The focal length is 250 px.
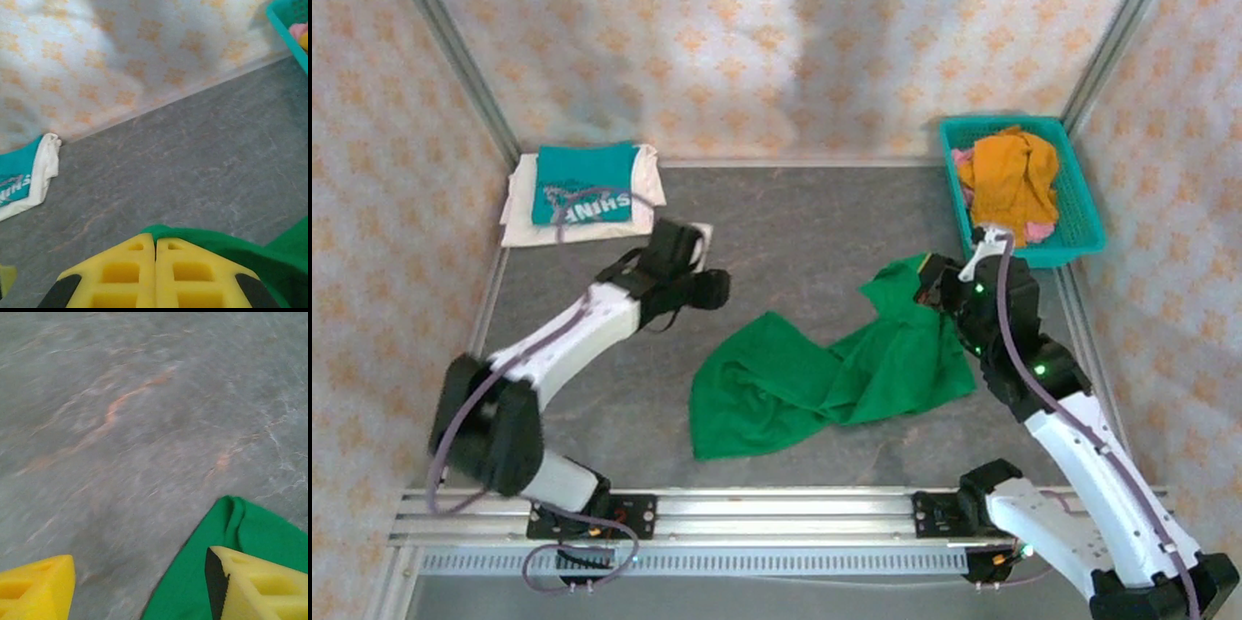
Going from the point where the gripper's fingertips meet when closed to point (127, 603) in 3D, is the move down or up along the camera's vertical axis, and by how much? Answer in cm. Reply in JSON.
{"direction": "down", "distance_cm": 7.6}

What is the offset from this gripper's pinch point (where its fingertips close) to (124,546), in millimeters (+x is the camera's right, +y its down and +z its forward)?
(-19, 33, 116)

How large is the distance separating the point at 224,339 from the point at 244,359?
1.19 inches

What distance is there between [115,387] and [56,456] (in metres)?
0.085

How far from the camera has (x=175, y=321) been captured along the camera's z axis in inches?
10.41

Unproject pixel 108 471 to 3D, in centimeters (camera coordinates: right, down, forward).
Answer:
(-4.0, 0.5, 21.9)

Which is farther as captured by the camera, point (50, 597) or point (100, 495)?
point (100, 495)

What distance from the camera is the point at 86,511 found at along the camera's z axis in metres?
0.209

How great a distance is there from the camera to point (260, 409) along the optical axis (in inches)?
10.32

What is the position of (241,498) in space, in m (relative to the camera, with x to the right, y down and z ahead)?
(0.077, 0.029, 0.227)

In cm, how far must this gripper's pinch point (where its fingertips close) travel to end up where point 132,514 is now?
12.4

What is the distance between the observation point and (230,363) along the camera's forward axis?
26.7 centimetres

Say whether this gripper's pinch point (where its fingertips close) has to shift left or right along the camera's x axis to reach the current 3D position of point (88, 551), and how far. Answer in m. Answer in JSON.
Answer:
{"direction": "left", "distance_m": 0.049}

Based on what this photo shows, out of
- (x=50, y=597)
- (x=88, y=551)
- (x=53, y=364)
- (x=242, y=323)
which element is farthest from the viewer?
(x=242, y=323)

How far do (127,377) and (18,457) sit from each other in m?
0.125

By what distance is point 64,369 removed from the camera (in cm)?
23.0

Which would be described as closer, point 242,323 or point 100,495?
point 100,495

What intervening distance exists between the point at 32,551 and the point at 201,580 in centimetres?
13.9

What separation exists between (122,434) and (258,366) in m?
0.165

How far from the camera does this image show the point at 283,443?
0.850 feet

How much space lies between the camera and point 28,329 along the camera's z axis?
0.760 ft

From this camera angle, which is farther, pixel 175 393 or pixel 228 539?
pixel 175 393

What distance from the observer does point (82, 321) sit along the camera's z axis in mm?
244

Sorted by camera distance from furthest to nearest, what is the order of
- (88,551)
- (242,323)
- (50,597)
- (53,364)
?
(242,323) → (53,364) → (88,551) → (50,597)

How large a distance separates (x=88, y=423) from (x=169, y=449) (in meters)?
0.077

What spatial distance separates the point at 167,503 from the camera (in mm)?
224

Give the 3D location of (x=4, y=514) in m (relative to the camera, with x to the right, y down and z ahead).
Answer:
(-0.121, 0.039, 0.196)
